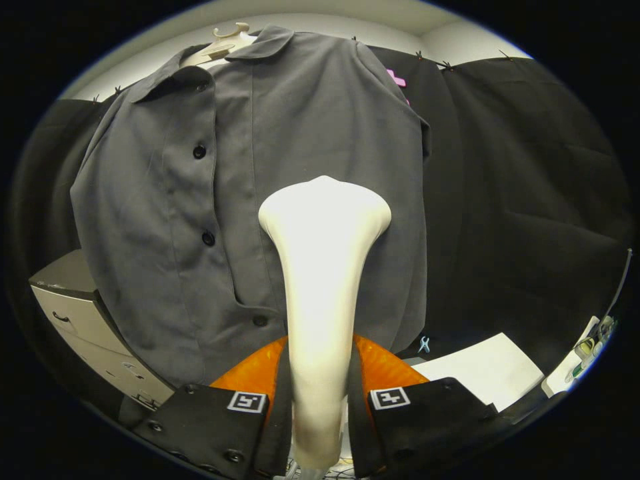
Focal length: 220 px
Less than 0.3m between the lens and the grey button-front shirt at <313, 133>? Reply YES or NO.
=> YES
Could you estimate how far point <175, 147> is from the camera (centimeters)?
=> 18.0cm
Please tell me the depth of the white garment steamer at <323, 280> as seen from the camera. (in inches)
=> 4.8in
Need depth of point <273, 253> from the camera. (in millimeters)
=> 216mm
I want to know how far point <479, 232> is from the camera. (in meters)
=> 0.818m
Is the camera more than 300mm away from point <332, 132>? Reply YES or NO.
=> NO
